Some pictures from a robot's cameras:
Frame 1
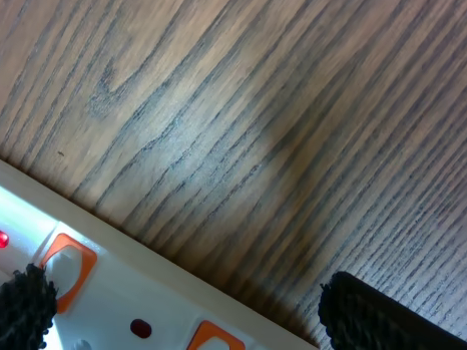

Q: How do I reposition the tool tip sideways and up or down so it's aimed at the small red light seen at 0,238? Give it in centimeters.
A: Shift it 6.3 centimeters left and 0.7 centimeters up.
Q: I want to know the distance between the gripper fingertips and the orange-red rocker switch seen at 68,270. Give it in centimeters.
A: Estimated at 4.1 centimeters.
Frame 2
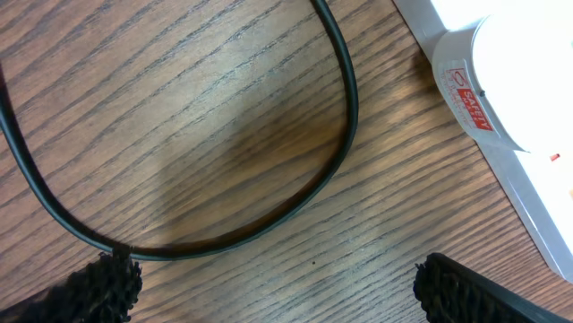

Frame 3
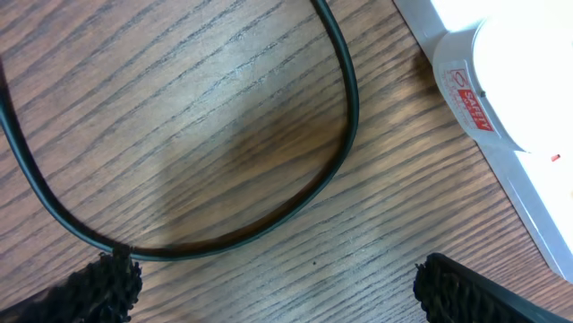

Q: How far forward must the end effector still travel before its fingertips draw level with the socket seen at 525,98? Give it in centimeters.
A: About 1.7 centimeters along the axis.
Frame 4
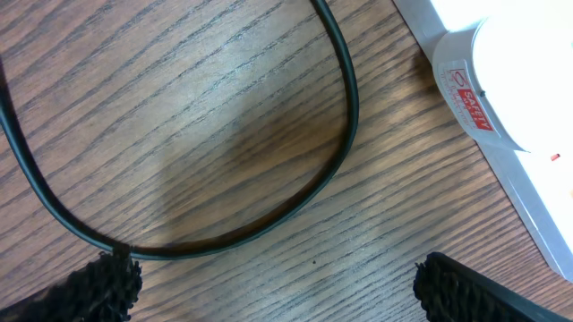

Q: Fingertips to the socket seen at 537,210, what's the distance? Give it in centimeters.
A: 12.4 centimeters in a straight line.
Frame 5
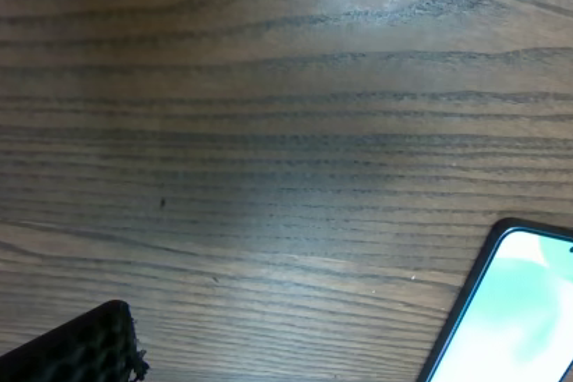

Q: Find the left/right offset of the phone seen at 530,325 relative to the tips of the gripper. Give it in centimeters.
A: Roughly 8.7 centimeters right for the phone seen at 530,325.
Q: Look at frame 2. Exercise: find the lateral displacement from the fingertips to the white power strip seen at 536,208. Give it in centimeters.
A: Looks like 11.6 centimeters right.
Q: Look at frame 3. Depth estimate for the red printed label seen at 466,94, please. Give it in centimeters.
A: Somewhere near 9.6 centimeters.
